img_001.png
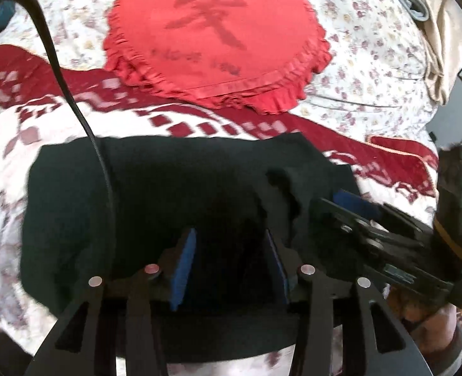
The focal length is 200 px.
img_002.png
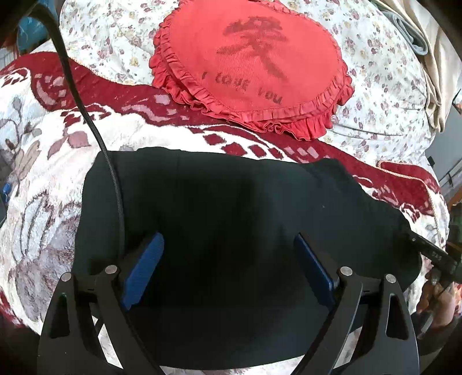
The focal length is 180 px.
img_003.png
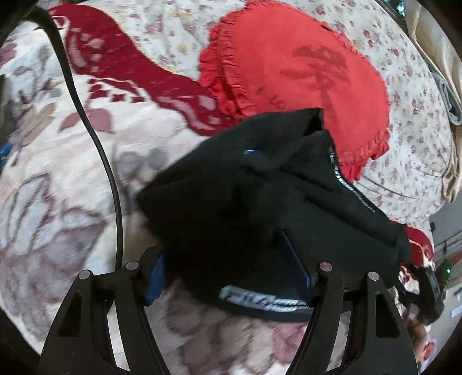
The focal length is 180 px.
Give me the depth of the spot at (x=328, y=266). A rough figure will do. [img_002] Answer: 76 millimeters.
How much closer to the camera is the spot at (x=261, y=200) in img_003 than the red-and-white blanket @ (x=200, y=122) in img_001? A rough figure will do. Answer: 85 millimeters.
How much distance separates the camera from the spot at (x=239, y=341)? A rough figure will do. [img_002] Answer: 81 millimeters.
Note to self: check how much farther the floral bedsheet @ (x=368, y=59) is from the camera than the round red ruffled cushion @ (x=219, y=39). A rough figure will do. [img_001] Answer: 156 millimeters.
